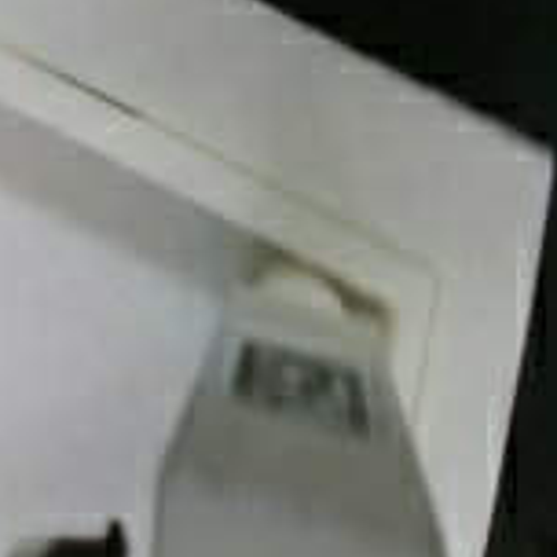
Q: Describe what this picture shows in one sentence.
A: A blurry close-up shows a tapered grey piece with a dark blocky pattern on it, pointing at the inside corner of a white, raised-edged frame or panel.
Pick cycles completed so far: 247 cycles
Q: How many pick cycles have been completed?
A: 247 cycles
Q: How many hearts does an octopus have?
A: An octopus has three hearts.
Q: What distance is the point seen at (298, 474) from the camera at in centimetres? Tell me briefly.
A: It's 7.3 centimeters away.
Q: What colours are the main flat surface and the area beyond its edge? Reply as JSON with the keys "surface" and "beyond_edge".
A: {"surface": "white", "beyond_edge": "black"}
